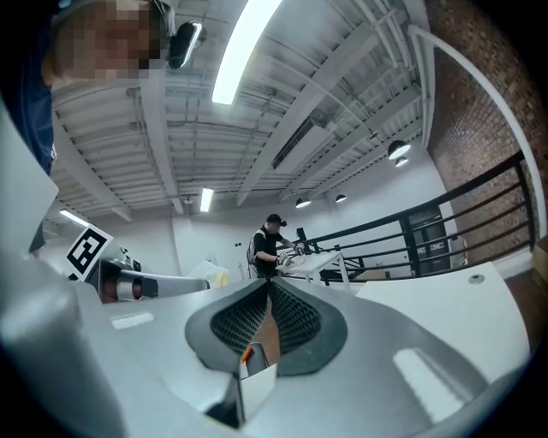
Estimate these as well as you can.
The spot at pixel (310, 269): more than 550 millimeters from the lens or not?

yep

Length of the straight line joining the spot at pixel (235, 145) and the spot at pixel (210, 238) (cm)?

267.3

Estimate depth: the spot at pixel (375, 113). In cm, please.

179.2

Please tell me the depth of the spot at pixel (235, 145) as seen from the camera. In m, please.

2.051

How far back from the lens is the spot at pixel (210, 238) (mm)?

3527

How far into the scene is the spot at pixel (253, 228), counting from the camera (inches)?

165.2

